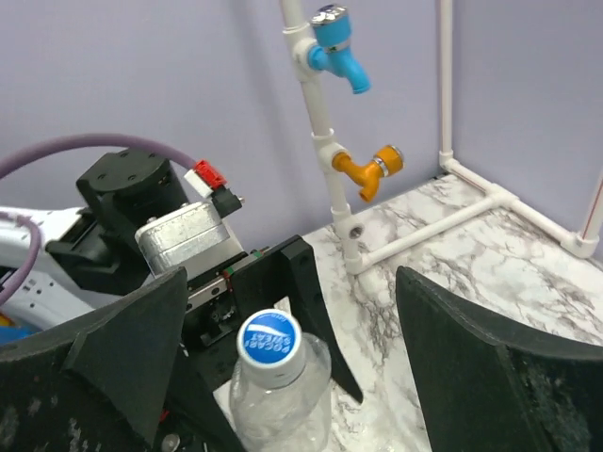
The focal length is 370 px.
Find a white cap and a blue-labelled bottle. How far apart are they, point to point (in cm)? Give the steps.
White cap: at (270, 348), depth ≈ 16.8 cm
Blue-labelled bottle: at (281, 379), depth ≈ 17.2 cm
Difference in the image plane ≈ 1.6 cm
Depth difference = 17.2 − 16.8 = 0.4 cm
Total distance = √(difference in the image plane² + depth difference²) = √(1.6² + 0.4²) = 1.6 cm
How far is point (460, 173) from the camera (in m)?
0.893
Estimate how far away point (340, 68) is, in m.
0.384
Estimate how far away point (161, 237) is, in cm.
18.9
